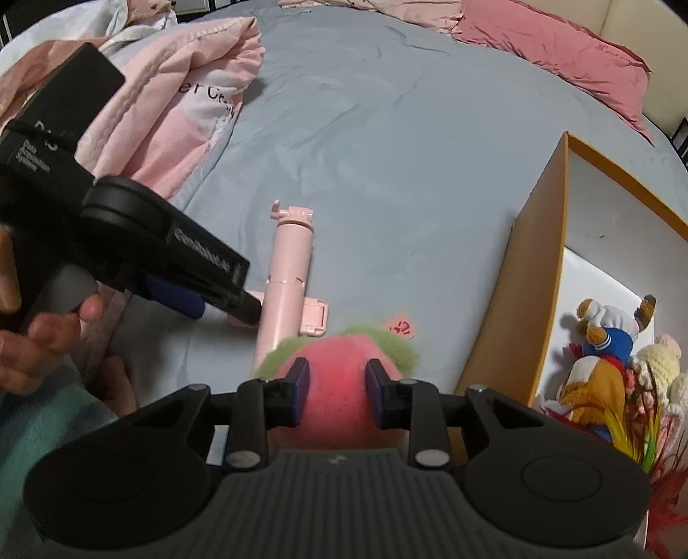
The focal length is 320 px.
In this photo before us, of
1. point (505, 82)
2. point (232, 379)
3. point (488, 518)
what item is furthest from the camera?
point (505, 82)

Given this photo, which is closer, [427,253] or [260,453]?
[260,453]

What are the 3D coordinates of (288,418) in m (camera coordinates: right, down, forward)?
(-0.017, 0.041, 0.094)

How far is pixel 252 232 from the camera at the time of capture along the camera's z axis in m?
0.280

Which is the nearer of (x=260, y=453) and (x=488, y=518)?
(x=488, y=518)

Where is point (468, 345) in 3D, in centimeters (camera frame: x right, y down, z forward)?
(9.7, 4.4, 23.1)

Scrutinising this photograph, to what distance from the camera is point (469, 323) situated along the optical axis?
0.784ft

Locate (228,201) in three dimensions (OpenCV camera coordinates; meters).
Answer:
(-0.112, -0.086, 0.297)

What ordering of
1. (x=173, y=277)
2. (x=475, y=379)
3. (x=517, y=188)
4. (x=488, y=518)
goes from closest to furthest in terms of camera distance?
(x=488, y=518), (x=173, y=277), (x=475, y=379), (x=517, y=188)

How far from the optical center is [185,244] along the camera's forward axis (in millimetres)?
131

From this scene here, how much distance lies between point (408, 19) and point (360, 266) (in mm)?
874

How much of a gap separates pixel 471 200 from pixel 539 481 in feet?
1.001

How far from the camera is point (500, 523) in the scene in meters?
0.038

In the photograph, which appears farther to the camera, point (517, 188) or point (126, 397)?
point (517, 188)

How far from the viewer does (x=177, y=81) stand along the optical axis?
0.258m

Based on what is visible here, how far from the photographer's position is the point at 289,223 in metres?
0.238

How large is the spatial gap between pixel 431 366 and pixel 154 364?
0.714 feet

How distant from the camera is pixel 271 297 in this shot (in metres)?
0.218

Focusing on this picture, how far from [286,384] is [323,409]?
0.026 m

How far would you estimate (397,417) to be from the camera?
9.4 cm

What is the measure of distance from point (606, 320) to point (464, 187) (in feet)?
0.656

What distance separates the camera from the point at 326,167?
1.044 ft
